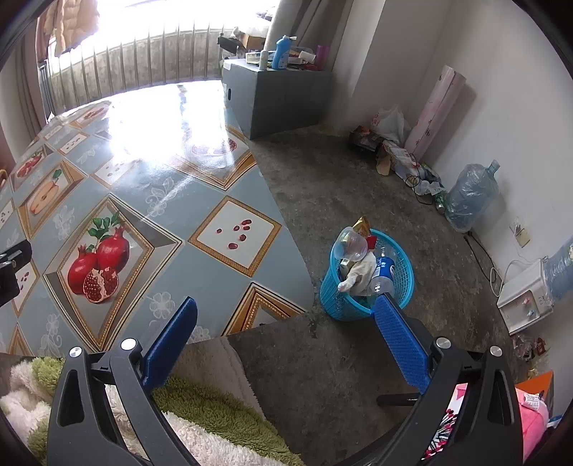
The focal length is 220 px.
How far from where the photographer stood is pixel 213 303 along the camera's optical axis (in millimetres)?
164

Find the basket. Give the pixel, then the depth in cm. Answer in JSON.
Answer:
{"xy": [401, 283], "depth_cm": 55.8}

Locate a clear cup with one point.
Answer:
(352, 245)

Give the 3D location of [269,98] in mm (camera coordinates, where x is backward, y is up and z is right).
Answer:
(-986, 722, -74)

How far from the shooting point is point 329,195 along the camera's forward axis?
0.982m

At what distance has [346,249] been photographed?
54.0cm

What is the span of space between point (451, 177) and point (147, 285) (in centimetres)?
171.4

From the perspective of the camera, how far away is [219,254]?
0.190 m

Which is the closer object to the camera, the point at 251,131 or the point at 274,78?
the point at 274,78

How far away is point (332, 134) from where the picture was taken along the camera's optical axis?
4.408ft

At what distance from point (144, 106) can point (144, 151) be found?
8.15 inches

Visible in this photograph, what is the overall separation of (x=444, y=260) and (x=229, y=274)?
1.107 meters

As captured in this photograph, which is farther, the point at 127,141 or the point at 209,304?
the point at 127,141

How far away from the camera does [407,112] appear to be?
129.1 centimetres

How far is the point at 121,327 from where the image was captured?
0.133 meters

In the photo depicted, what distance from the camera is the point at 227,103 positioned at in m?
0.380

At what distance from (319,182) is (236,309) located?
3.073ft

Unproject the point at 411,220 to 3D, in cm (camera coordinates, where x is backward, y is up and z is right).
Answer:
(-100.0, 8.6, 65.3)

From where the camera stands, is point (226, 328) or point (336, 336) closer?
point (226, 328)
